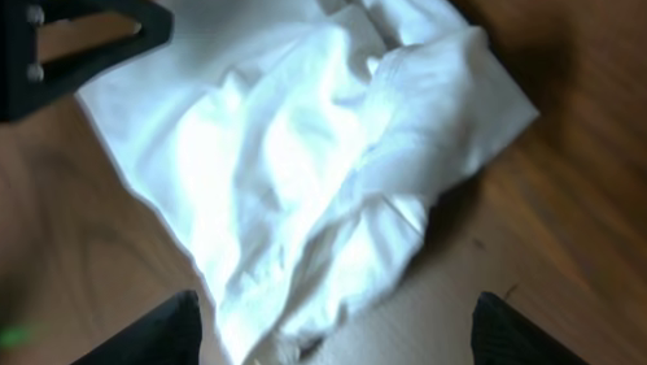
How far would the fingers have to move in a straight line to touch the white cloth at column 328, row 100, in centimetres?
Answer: 15.1 cm
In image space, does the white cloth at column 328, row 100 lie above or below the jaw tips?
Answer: above
